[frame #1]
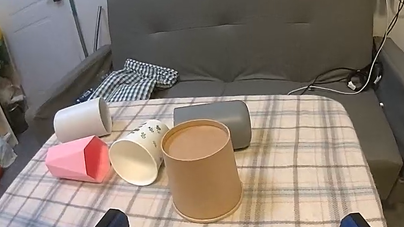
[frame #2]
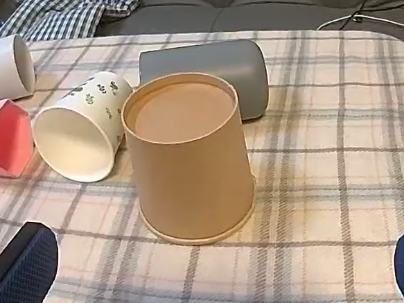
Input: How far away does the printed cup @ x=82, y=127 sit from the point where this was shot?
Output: About 31.6 cm
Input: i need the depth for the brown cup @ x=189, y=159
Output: About 24.4 cm
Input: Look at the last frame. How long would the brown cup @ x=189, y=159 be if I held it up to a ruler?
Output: About 11.7 cm
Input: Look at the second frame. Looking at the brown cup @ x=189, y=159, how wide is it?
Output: About 7.3 cm
